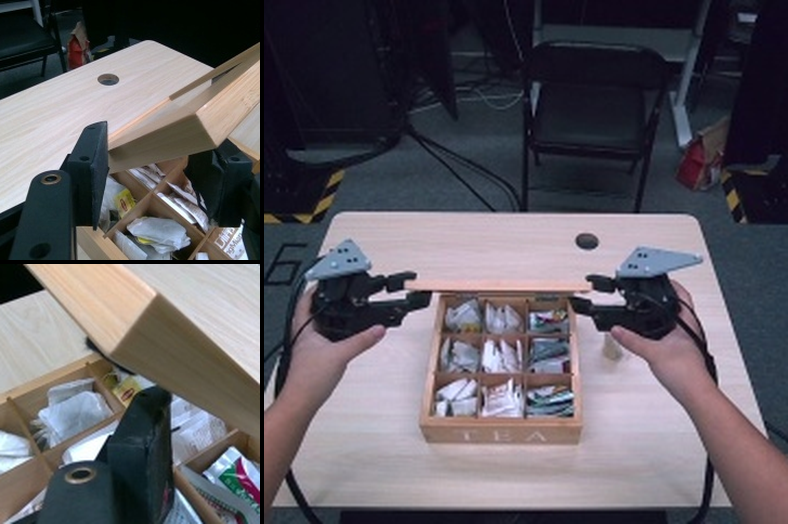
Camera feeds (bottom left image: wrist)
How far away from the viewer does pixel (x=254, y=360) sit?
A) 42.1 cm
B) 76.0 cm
A) 42.1 cm
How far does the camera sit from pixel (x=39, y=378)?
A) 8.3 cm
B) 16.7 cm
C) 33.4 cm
C) 33.4 cm
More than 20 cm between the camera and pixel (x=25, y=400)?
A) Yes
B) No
A) Yes
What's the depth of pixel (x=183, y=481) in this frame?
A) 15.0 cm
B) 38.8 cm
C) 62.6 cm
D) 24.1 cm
D) 24.1 cm
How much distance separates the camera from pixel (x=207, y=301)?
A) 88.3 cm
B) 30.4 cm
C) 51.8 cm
C) 51.8 cm
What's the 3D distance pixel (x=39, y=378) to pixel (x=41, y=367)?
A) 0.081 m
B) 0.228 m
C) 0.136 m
C) 0.136 m
